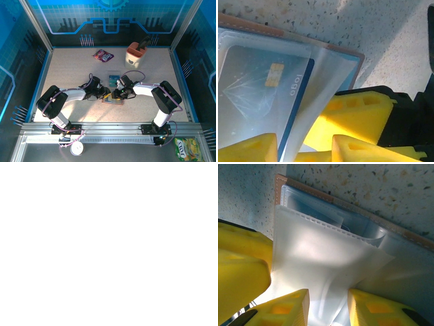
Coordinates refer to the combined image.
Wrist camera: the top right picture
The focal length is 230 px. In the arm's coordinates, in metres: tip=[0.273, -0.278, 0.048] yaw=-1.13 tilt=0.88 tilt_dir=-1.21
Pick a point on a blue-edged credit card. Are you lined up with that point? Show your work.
Blue-edged credit card: at (251, 97)
Spot straight below the gripper: (265, 119)
Error right in the image ≈ -0.005 m
Error up in the image ≈ 0.016 m
Image right, in the arm's axes = (cos(yaw), sin(yaw)) = (cos(-1.13), sin(-1.13)) = (0.427, -0.904)
Image up, in the arm's axes = (-sin(yaw), cos(yaw)) = (0.904, 0.427)
Move = error right × image right + error up × image up = -0.005 × (0.427, -0.904) + 0.016 × (0.904, 0.427) = (0.012, 0.011) m
Goal = tip + move = (0.273, -0.278) + (0.012, 0.011) = (0.285, -0.267) m
Distance to move = √(0.012² + 0.011²) = 0.016 m
Lined up (within 0.02 m)? 0.016 < 0.02, so yes
